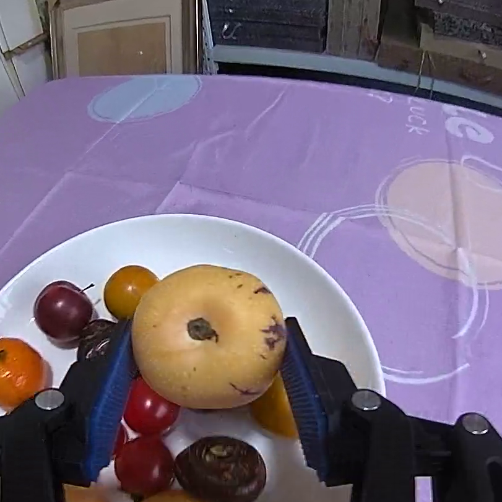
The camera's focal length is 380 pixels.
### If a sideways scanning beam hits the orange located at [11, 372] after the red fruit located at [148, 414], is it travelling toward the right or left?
Left.

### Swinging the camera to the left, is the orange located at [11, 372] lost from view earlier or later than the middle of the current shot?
Later.

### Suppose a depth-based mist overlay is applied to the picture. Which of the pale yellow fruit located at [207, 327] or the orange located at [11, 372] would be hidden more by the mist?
The orange.

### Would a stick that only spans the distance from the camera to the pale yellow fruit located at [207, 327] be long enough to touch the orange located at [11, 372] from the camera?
No.

